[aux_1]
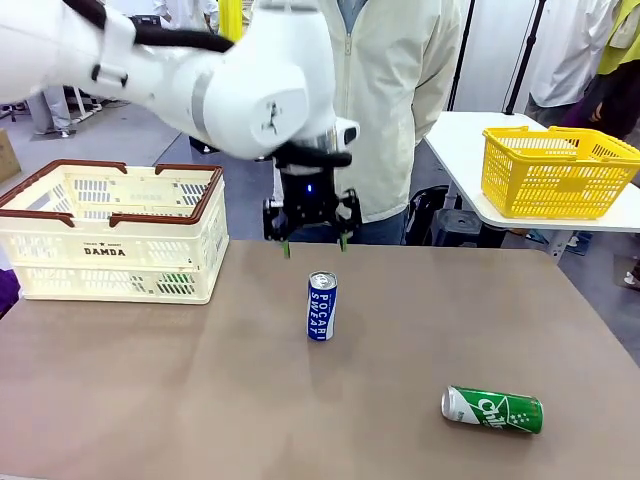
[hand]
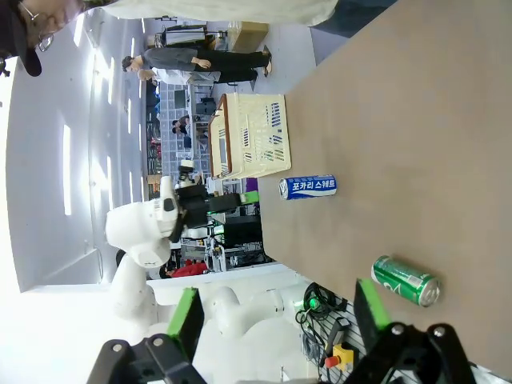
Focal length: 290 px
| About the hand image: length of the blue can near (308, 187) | 140mm |
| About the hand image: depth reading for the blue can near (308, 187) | 657mm |
